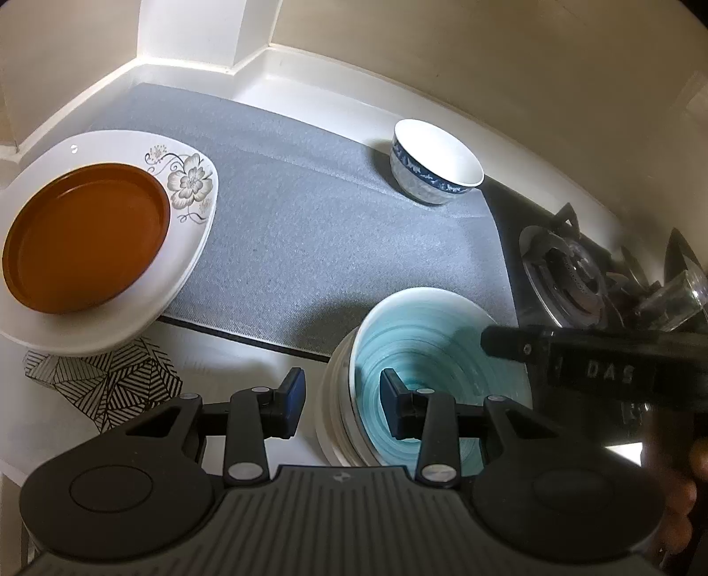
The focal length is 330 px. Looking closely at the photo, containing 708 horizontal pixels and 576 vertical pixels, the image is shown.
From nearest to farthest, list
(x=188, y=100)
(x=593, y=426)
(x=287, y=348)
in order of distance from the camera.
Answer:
1. (x=287, y=348)
2. (x=593, y=426)
3. (x=188, y=100)

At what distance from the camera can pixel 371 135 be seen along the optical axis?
414mm

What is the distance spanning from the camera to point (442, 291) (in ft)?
0.597

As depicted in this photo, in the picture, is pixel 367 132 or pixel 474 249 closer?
pixel 474 249

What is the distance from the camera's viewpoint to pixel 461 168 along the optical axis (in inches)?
14.31

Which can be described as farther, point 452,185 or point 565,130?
point 565,130

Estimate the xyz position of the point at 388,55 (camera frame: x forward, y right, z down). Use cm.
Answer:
(40.3, 6.5, -37.6)

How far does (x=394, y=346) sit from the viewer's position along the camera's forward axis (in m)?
0.192

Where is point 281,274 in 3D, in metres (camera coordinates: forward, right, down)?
(0.253, -0.051, -0.019)

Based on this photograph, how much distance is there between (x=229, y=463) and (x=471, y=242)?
341mm

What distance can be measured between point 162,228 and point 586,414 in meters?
0.455

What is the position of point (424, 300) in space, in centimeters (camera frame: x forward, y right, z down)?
(18.3, 4.4, 0.1)

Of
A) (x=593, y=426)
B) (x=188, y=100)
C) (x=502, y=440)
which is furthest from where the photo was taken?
(x=188, y=100)

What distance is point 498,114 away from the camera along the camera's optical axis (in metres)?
0.453

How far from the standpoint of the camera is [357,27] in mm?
367

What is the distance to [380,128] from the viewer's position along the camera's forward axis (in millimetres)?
436

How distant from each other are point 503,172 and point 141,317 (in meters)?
0.584

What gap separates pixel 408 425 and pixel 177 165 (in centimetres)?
26.5

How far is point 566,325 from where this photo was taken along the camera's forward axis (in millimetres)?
340

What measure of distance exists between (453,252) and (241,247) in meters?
0.212

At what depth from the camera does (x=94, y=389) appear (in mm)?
159

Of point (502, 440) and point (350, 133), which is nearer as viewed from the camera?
point (502, 440)

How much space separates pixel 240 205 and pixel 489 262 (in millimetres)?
256
